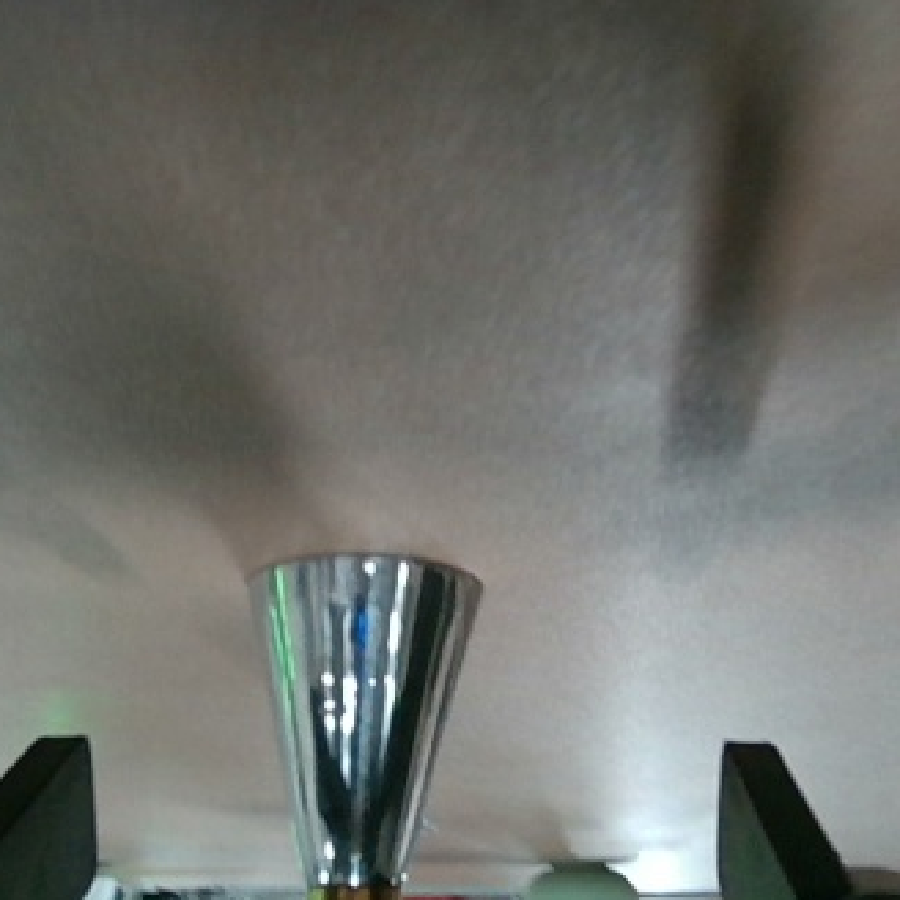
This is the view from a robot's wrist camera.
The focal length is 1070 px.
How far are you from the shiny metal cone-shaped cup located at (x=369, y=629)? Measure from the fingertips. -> 3 centimeters
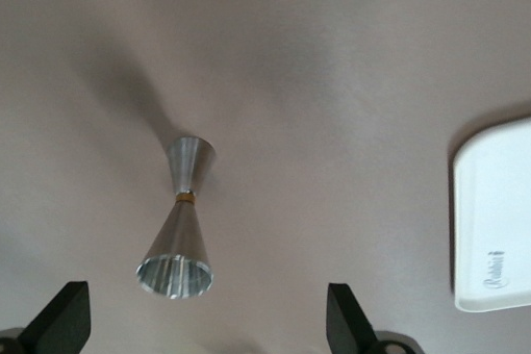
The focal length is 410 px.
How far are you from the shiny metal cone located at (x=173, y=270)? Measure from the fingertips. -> 10 centimeters
